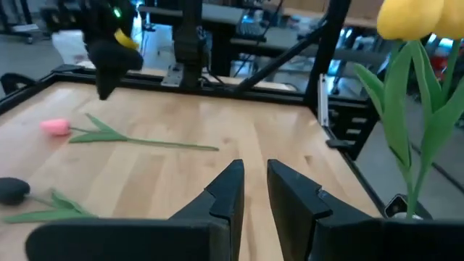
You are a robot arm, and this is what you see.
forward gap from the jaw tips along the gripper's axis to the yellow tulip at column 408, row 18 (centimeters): 6.4
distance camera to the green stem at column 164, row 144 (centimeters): 48.4
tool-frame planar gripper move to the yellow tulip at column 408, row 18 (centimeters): right by 9.8 / up by 7.3
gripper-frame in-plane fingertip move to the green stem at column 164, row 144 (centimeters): left by 15.4 / down by 13.3
